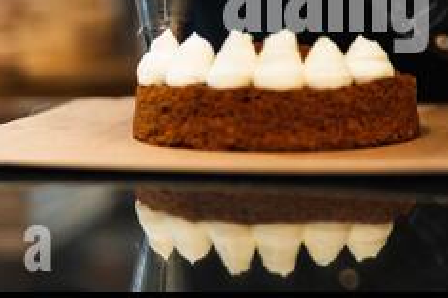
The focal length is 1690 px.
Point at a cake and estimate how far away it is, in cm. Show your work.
Pixel: (271, 96)
Edges: (138, 92), (416, 100)
Apparent size = √((416 − 138)² + (100 − 92)²) = 278 px
Real size ≈ 14.8 cm
Distance = focal length × real size ÷ apparent size = 1690 × 14.8 ÷ 278 = 90.0 cm
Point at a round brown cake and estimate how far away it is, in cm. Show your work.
Pixel: (277, 115)
Edges: (136, 119), (418, 115)
Apparent size = √((418 − 136)² + (119 − 115)²) = 282 px
Real size ≈ 14.8 cm
Distance = focal length × real size ÷ apparent size = 1690 × 14.8 ÷ 282 = 88.7 cm
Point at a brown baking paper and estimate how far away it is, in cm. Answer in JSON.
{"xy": [128, 155], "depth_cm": 84.6}
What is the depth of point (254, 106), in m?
0.880
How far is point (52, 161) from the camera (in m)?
0.830
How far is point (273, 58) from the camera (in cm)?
90.2
